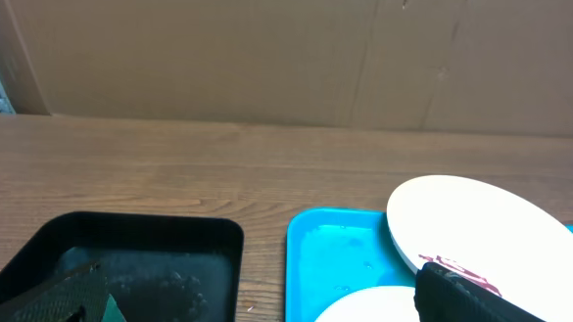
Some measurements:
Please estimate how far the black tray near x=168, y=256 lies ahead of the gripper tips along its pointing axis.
Estimated 173 mm.
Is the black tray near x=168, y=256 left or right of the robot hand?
Confirmed: left.
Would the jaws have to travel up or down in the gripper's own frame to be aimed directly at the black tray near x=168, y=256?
The gripper should go down.
